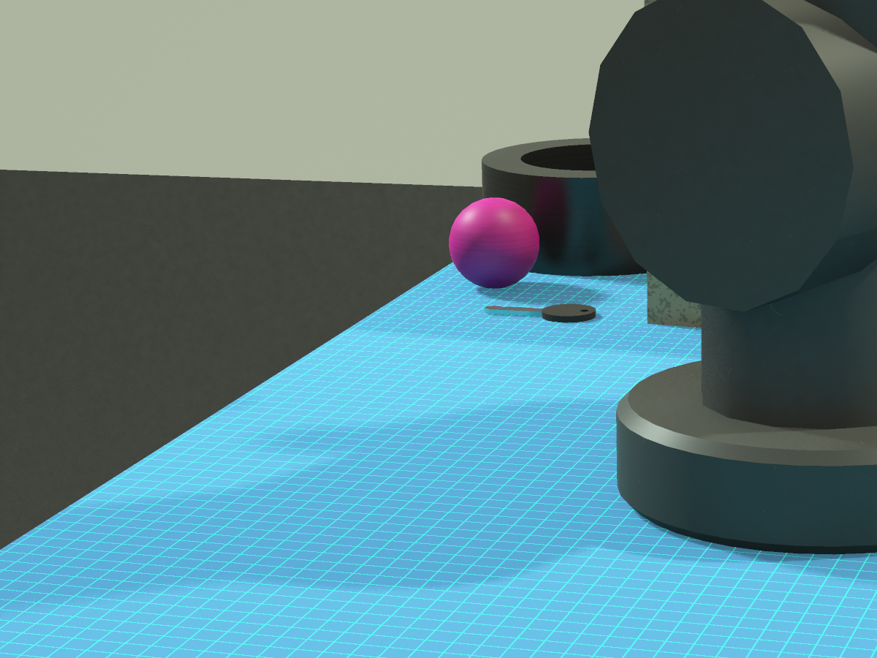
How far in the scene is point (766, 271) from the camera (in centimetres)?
84.5

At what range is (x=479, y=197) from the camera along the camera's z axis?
6024 mm

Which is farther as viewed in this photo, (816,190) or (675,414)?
(675,414)

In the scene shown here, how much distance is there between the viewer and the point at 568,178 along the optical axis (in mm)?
1262

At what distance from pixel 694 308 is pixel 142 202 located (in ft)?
16.366

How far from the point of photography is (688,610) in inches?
31.86

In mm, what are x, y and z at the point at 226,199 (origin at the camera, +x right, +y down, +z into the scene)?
(-487, -299, 6085)

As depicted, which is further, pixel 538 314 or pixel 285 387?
pixel 538 314

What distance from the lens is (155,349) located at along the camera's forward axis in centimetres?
470.1

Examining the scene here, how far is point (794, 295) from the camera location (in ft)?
2.839

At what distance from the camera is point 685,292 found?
870 millimetres

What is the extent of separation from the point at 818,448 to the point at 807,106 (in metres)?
0.112

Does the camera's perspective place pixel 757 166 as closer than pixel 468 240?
Yes

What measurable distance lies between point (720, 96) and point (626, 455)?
0.133 m

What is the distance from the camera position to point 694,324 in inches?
45.84

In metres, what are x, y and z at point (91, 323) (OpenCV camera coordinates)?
(-0.644, -0.010, 4.908)

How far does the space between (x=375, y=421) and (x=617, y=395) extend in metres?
0.101
